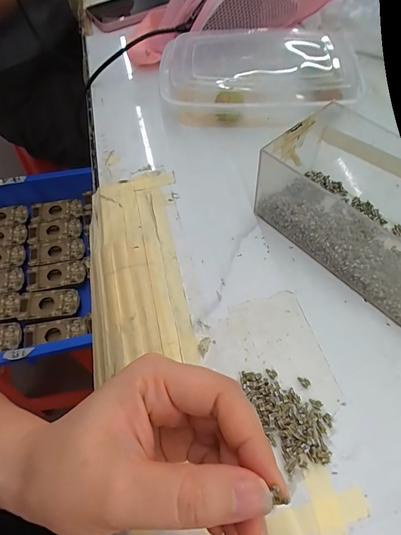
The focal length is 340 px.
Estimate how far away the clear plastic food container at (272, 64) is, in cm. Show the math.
Edges: (159, 73), (357, 63)
Actual size ≈ 22.2 cm
Size in the image = sqrt((357 - 159)^2 + (73 - 63)^2) = 198 px
Depth = focal length * actual size / size in the image = 340 * 22.2 / 198 = 38.1 cm
